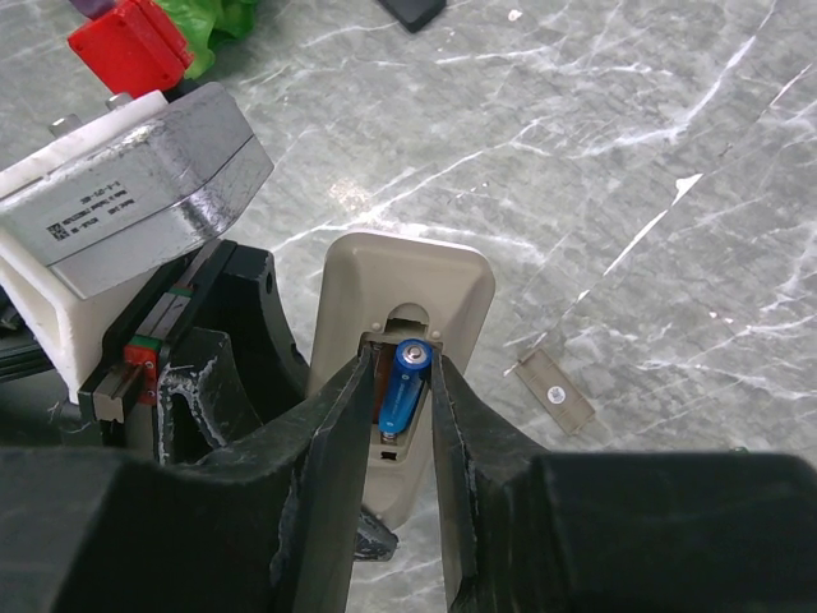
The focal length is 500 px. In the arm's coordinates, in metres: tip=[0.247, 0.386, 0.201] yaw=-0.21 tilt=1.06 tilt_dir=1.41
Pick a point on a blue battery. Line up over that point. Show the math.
Blue battery: pixel (412, 356)
Where the gripper would land: (399, 365)
Offset right in the picture: about 0.005 m
Offset up in the picture: about 0.002 m
Picture right, in the arm's axes = (cos(yaw), sin(yaw)) = (cos(-0.21), sin(-0.21)) = (0.978, -0.208)
Picture up, in the arm's axes = (-sin(yaw), cos(yaw)) = (0.208, 0.978)
Move = offset right * picture right + offset up * picture up = 0.005 * (0.978, -0.208) + 0.002 * (0.208, 0.978) = (0.005, 0.001) m
Target = tip + move = (0.247, 0.386) + (0.005, 0.001) = (0.252, 0.387) m
Length of the move = sqrt(0.005^2 + 0.001^2) = 0.005 m
Lined up before the move (within 0.02 m)? 0.005 < 0.02, so yes
